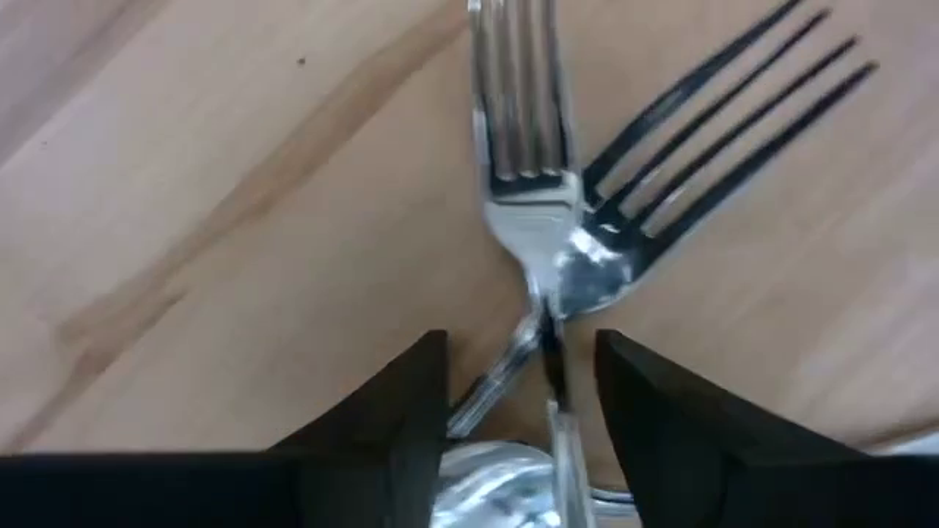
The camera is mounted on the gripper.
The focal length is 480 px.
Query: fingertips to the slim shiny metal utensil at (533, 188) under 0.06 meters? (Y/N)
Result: Y
